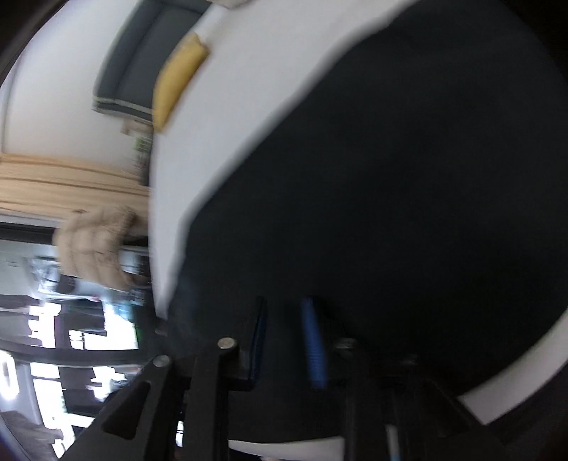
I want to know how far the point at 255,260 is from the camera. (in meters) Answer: 0.185 m
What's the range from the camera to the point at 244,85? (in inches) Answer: 9.9 in
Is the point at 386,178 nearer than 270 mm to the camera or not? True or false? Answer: True
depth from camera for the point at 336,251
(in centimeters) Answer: 13.4 cm
